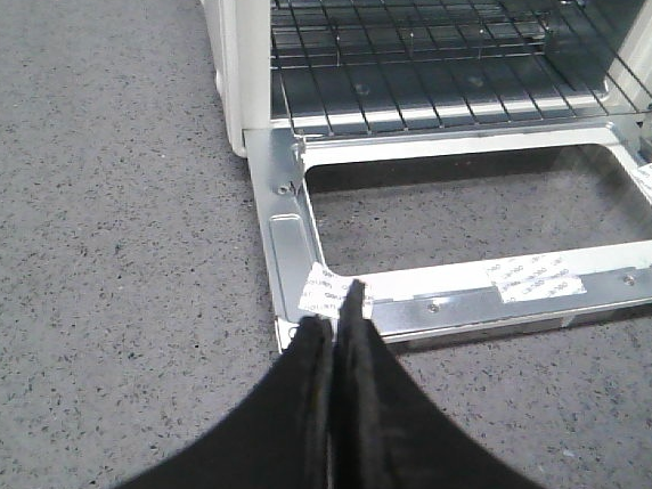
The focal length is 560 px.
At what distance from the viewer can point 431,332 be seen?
0.287 meters

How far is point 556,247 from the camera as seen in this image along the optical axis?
37.2 centimetres

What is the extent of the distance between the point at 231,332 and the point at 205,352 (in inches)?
0.71

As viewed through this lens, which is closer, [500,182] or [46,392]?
[46,392]

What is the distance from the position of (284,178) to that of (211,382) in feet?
0.412

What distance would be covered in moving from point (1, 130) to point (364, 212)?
26.5 centimetres

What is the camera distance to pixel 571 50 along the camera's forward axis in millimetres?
440

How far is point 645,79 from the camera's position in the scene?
395mm

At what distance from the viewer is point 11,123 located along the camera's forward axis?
41.2 centimetres

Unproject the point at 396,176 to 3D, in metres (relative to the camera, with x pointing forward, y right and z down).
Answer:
(0.406, 0.051, -0.050)

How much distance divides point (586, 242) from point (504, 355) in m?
0.116

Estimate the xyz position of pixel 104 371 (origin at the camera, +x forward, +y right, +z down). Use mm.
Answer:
(295, -114, 65)

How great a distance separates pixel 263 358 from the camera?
0.305 metres

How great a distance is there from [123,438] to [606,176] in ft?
1.150

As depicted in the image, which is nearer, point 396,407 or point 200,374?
point 396,407

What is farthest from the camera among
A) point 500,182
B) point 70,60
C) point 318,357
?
point 70,60

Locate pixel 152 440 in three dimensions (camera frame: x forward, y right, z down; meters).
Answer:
(0.274, -0.083, 0.094)

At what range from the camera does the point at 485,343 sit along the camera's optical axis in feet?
1.053

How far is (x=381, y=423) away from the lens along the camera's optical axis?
76mm

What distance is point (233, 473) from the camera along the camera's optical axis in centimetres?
6.3

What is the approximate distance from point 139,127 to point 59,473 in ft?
0.818

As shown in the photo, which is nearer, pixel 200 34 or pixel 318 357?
pixel 318 357

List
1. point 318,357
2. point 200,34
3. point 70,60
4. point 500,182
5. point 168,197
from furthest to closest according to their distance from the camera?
1. point 200,34
2. point 70,60
3. point 500,182
4. point 168,197
5. point 318,357
